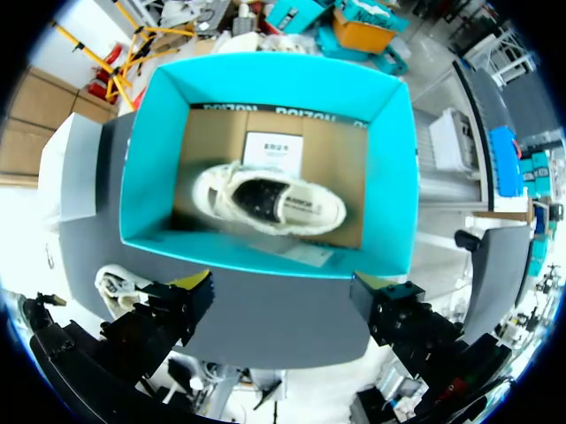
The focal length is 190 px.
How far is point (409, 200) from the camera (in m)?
0.213
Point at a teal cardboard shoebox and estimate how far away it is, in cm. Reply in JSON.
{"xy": [368, 96], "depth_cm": 25.3}
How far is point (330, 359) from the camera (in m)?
0.352
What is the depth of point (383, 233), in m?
0.270
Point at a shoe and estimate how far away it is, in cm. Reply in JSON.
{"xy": [270, 200], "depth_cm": 28.3}
